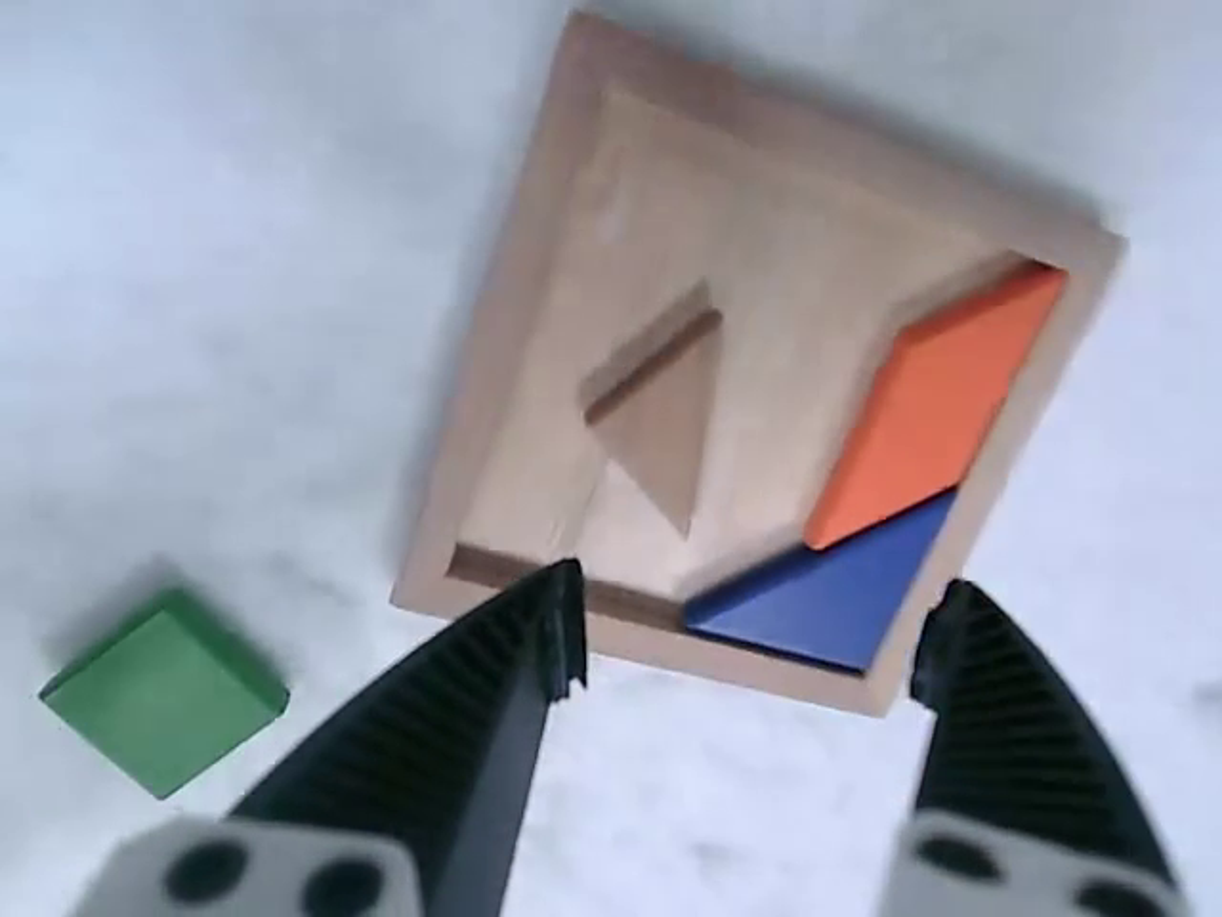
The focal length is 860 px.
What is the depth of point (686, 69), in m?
0.155
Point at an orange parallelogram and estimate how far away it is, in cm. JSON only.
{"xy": [936, 411], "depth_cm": 18.6}
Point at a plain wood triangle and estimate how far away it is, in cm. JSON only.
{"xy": [659, 402], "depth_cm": 17.9}
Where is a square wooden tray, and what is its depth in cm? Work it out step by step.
Pixel: (516, 363)
Opposite edges: (675, 668), (853, 107)
Size in pixels = √((853 − 675)² + (668 − 107)²) = 589 px
Physical size ≈ 12.4 cm
Depth = focal length × physical size / size in pixels = 860 × 12.4 / 589 = 18.1 cm
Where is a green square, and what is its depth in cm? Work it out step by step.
Pixel: (163, 688)
Opposite edges: (99, 752), (240, 635)
Size in pixels = √((240 − 99)² + (752 − 635)²) = 183 px
Physical size ≈ 3.6 cm
Depth = focal length × physical size / size in pixels = 860 × 3.6 / 183 = 16.9 cm
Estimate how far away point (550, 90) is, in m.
0.153
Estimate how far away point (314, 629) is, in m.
0.185
